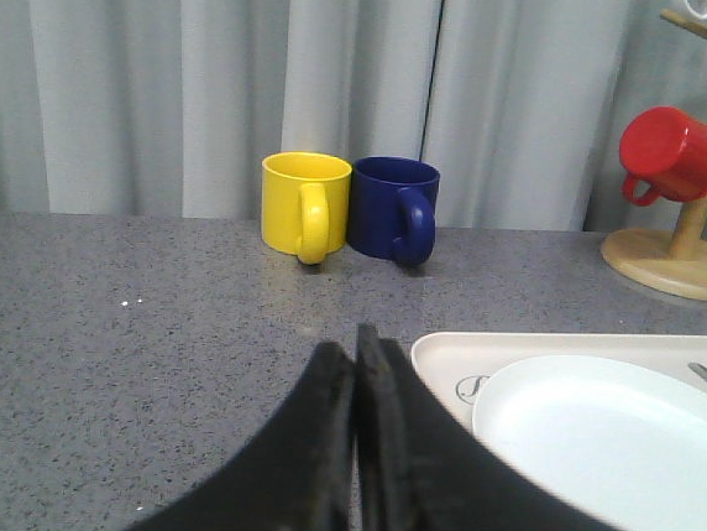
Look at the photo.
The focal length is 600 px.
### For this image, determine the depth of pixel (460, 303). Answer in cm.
approximately 54.0 cm

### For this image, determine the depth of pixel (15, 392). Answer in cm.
approximately 38.9 cm

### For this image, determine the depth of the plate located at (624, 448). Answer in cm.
approximately 38.7 cm

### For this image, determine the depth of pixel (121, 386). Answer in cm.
approximately 40.1 cm

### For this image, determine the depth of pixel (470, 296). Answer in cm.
approximately 55.3 cm

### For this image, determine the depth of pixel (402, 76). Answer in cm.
approximately 61.5 cm

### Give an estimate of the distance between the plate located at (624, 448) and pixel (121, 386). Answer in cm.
approximately 32.3 cm

